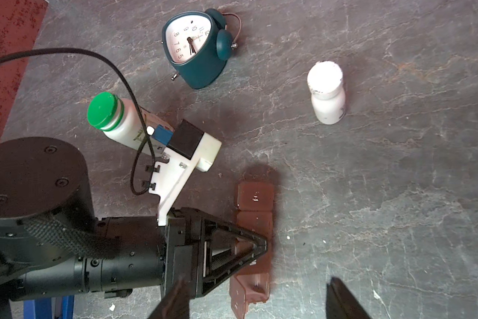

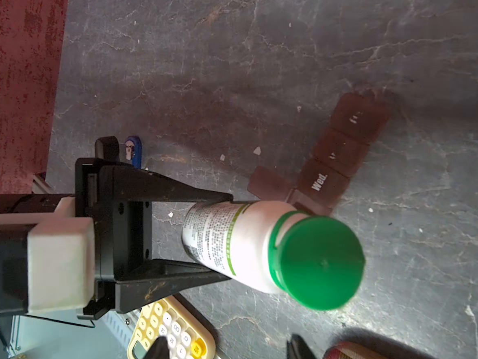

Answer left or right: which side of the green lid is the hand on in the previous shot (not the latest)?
right
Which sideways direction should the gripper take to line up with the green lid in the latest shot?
right
